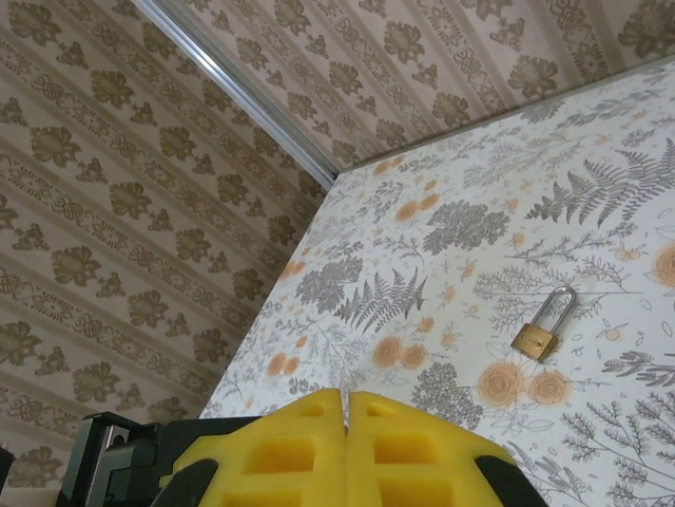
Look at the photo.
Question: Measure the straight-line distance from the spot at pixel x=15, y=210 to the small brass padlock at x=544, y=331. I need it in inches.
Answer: 29.0 in

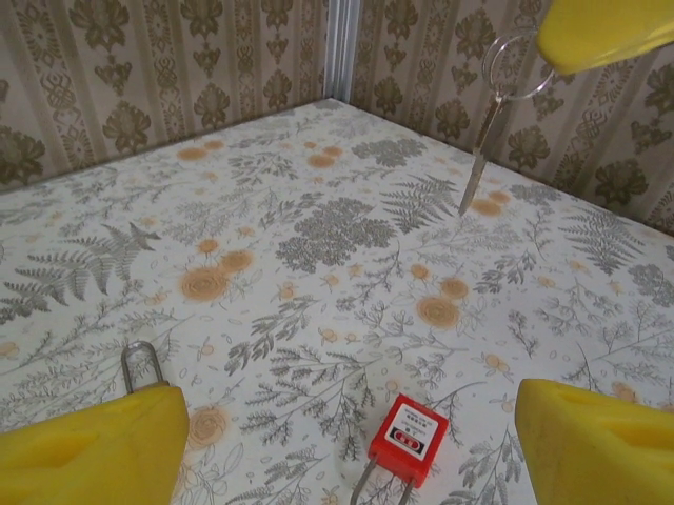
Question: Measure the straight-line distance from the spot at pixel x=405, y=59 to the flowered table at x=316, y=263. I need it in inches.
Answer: 19.4 in

